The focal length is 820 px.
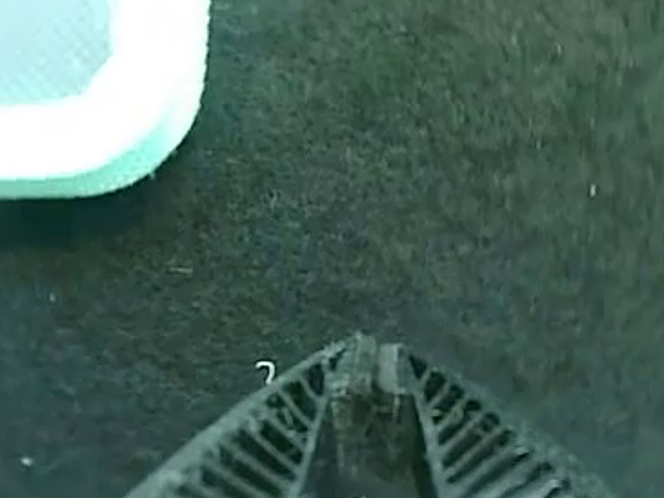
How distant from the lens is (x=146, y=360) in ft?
0.495

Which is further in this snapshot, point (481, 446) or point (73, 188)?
point (73, 188)

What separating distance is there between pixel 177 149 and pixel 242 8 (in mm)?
30

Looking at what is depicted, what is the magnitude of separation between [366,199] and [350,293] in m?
0.018

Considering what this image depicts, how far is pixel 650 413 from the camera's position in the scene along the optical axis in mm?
147

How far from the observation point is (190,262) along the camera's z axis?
6.04 inches

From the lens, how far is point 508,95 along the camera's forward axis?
6.19 inches

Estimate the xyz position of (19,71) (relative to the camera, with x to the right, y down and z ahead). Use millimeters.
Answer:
(-55, -32, 157)

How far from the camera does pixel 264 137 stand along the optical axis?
0.157 m

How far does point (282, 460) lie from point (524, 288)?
64mm

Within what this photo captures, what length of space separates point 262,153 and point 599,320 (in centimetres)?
7.1

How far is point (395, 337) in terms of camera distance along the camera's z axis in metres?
0.151

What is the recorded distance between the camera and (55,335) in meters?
0.152

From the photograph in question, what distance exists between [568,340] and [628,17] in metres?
0.067

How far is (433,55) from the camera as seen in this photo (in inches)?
6.25

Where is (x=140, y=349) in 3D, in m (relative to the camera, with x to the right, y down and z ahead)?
(-0.033, 0.018, 0.151)

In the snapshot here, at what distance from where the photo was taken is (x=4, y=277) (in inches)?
6.03

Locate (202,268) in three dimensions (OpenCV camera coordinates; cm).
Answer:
(-2.3, 0.3, 15.3)

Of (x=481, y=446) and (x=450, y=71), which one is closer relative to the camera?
(x=481, y=446)

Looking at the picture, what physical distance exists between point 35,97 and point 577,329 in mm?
107

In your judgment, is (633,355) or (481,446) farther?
(633,355)
